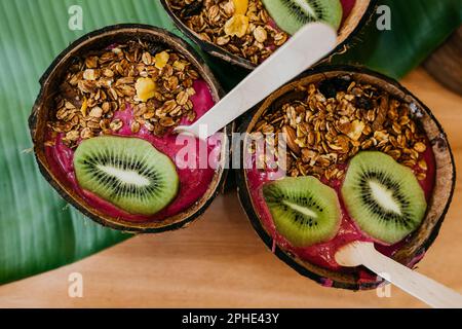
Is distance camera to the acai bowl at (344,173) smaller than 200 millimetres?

no

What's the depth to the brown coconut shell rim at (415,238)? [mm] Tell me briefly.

Estimated at 479 millimetres.

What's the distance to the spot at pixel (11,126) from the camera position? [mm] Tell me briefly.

About 518 millimetres.

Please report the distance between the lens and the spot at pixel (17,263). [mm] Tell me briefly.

518 millimetres or so.

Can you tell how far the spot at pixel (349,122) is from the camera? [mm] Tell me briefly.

About 478 millimetres from the camera.

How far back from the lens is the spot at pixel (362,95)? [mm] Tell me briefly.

Roughly 480 millimetres.

